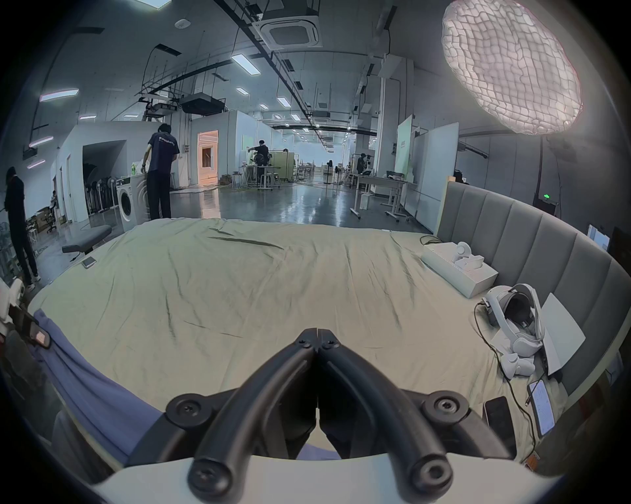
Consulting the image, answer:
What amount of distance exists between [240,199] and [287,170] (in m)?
2.751

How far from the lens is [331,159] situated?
20.560ft

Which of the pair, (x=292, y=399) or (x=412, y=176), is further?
(x=412, y=176)

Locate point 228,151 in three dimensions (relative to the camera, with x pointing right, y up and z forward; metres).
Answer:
(-3.239, 3.803, 5.890)

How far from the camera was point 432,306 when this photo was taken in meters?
0.455

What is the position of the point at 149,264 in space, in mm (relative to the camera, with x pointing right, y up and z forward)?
(-614, -47, 516)

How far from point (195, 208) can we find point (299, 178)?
3914mm

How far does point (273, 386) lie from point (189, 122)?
28.985ft

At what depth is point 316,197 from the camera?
4607 millimetres

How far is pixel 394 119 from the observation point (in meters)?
4.488

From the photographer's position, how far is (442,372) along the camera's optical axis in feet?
0.874

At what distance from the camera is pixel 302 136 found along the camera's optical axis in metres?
6.126

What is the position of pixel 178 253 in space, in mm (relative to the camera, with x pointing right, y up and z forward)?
(-539, -6, 613)

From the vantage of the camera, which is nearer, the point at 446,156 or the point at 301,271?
the point at 301,271

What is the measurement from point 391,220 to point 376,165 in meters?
3.082

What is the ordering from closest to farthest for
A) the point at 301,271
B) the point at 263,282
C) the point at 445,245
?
the point at 263,282, the point at 301,271, the point at 445,245

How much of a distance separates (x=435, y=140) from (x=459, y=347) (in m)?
3.420

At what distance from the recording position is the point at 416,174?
10.689 feet

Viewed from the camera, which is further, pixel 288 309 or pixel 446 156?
pixel 446 156

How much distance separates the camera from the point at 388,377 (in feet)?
0.905

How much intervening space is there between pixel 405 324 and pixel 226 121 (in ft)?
26.218

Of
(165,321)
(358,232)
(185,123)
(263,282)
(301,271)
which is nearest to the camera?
(165,321)

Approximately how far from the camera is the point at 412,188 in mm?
3504
